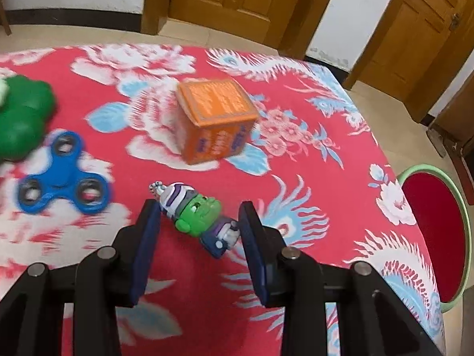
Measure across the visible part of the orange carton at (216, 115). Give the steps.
Actual size: about 5.8 cm
Edge pixels: (214, 80), (219, 158)
Size in the image = sqrt((219 - 214)^2 + (158 - 80)^2) = 78 px
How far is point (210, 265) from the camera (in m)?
0.140
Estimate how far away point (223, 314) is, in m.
0.121
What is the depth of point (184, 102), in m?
0.164
